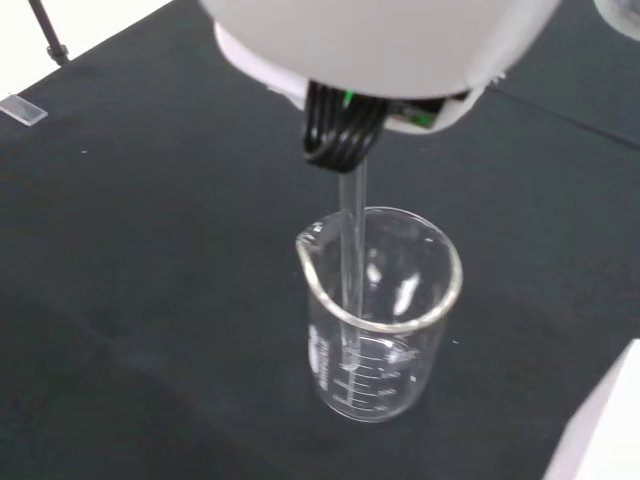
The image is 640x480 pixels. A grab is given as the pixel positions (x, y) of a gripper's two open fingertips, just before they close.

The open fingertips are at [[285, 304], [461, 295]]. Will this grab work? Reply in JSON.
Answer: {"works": true}

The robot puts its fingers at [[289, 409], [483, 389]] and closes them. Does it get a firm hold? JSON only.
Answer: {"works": false, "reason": "slips"}

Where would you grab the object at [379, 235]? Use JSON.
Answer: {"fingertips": [[278, 284], [468, 311]]}

